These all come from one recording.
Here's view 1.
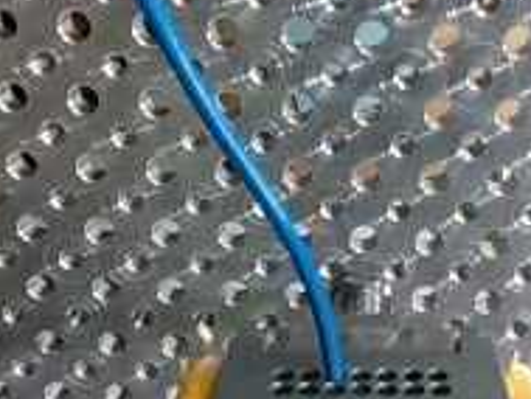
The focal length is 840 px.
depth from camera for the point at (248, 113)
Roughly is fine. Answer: 246 mm
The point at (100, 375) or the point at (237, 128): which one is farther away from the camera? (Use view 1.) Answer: the point at (100, 375)
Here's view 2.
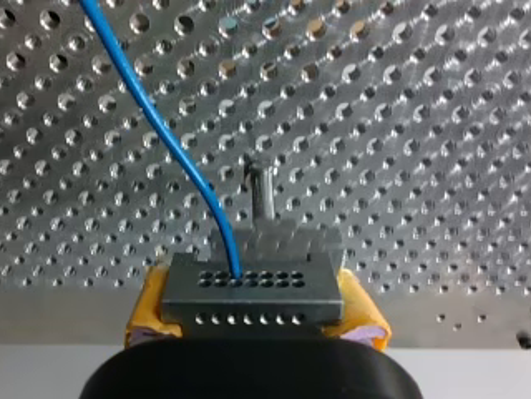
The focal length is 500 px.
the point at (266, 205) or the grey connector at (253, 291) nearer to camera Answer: the grey connector at (253, 291)
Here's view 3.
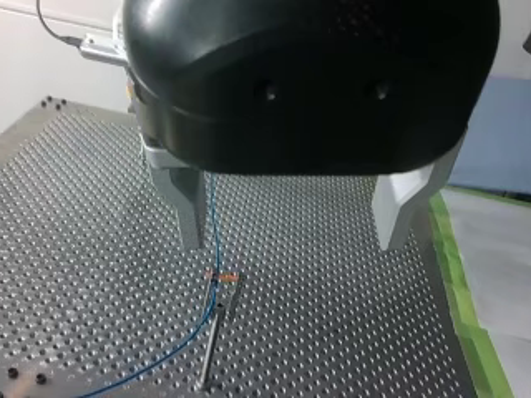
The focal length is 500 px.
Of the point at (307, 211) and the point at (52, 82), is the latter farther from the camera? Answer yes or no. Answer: yes
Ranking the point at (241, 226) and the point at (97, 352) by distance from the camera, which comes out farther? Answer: the point at (241, 226)
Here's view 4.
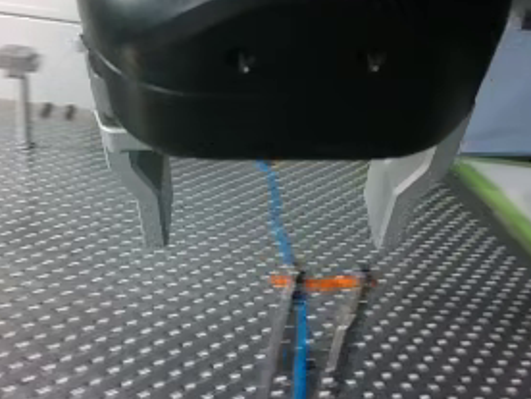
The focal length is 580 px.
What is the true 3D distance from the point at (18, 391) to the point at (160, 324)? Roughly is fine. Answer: 110 mm
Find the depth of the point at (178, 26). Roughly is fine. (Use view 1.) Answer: 238 mm
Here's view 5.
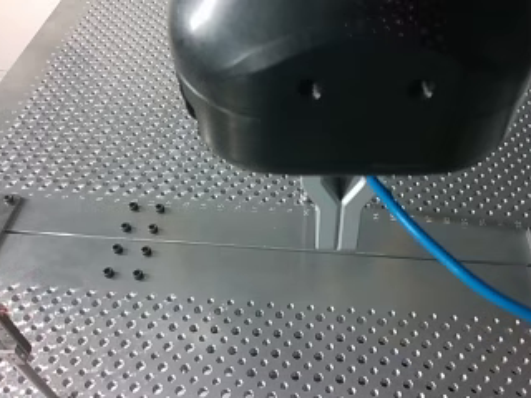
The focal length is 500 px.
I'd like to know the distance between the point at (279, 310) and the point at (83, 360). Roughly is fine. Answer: 184 mm
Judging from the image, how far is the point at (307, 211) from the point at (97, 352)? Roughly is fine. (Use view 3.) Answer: 454 mm
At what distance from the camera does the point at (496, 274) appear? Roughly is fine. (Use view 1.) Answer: 256 mm
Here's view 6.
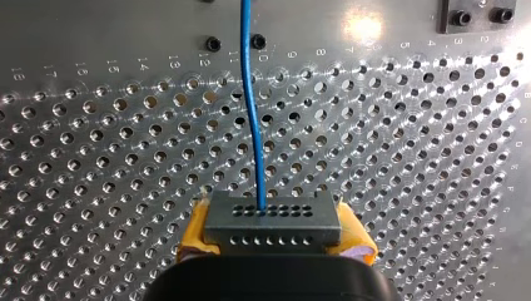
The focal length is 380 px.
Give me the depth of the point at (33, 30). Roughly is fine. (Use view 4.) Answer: 1193 mm
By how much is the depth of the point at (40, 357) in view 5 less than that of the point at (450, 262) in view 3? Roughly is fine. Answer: 384 mm
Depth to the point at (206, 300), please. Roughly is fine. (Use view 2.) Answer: 110 mm
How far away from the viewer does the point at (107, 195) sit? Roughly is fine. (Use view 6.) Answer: 281 mm
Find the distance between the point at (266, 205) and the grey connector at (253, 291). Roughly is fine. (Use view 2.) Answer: 149 mm
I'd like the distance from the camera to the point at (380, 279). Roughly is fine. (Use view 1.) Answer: 261 mm
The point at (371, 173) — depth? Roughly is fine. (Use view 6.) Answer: 301 mm
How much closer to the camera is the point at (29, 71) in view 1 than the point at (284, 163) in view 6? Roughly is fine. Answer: 41 mm
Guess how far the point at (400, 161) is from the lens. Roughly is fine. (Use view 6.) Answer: 299 mm
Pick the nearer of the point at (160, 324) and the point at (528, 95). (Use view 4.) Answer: the point at (160, 324)
